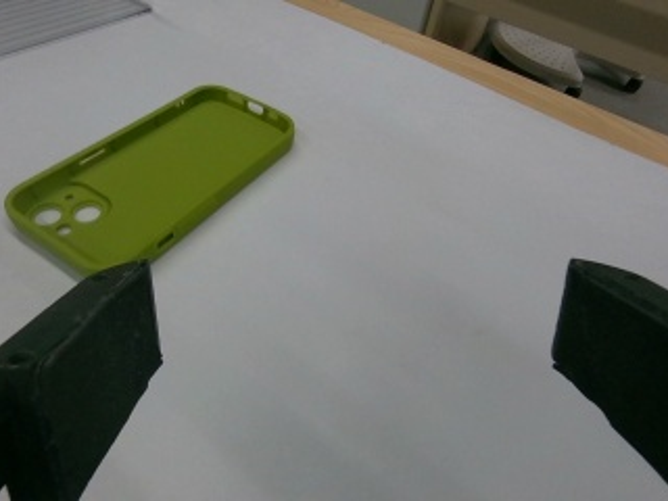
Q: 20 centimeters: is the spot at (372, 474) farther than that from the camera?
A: no
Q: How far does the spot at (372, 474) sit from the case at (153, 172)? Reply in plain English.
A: ~18.7 centimeters
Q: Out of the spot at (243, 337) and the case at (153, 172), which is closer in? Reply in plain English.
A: That would be the spot at (243, 337).
